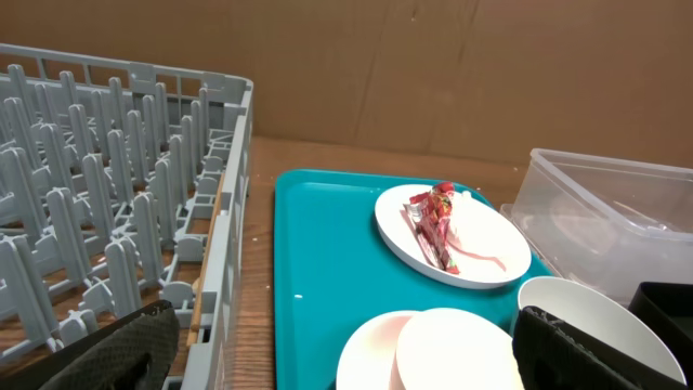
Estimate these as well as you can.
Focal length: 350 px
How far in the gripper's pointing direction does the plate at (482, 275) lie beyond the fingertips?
About 229mm.

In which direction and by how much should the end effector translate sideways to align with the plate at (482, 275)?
Right 144mm.

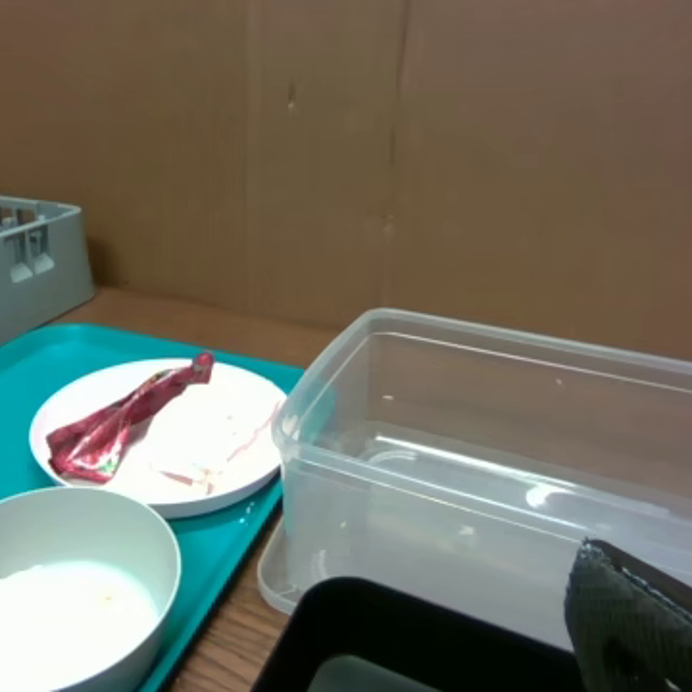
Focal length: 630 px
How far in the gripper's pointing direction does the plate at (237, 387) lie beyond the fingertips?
About 364mm.

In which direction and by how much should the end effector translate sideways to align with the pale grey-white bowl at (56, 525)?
Left 113mm.

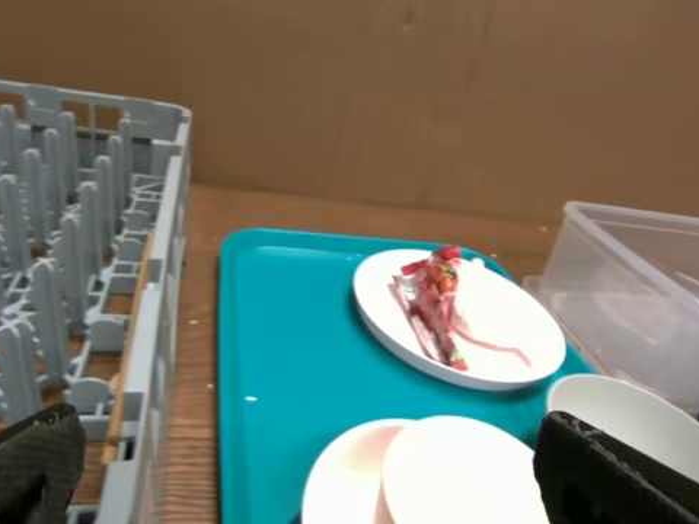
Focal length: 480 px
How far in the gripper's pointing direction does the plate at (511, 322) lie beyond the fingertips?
About 296mm.

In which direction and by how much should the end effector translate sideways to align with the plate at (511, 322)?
Right 184mm.

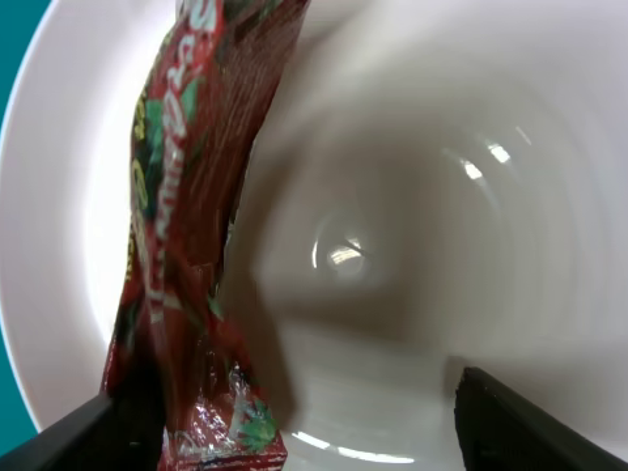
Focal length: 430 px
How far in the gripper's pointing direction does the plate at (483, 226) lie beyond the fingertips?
About 17mm.

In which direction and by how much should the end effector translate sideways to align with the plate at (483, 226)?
Right 40mm.

